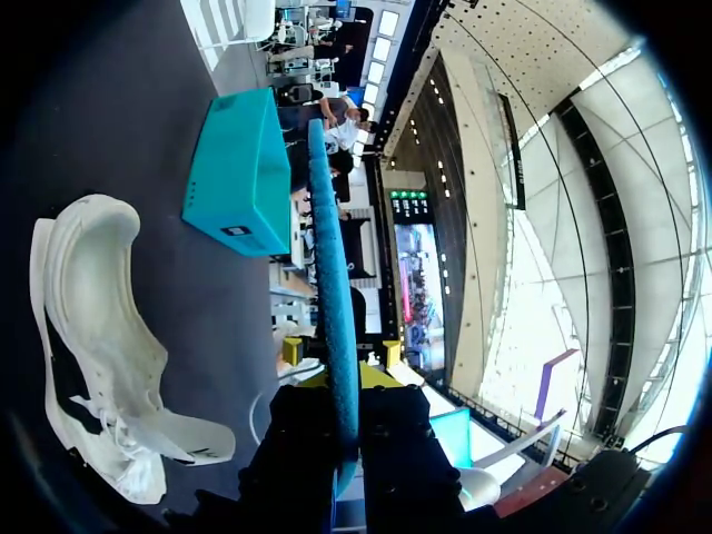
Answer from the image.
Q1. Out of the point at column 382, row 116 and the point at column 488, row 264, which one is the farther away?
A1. point at column 382, row 116

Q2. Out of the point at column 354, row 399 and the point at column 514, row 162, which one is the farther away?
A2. point at column 514, row 162

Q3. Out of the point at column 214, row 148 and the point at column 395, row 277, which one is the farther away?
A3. point at column 395, row 277

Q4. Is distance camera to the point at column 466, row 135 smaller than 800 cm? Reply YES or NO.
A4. YES

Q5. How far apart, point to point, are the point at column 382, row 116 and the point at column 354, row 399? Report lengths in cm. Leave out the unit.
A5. 811

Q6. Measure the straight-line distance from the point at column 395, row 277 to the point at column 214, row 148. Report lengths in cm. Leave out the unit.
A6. 649

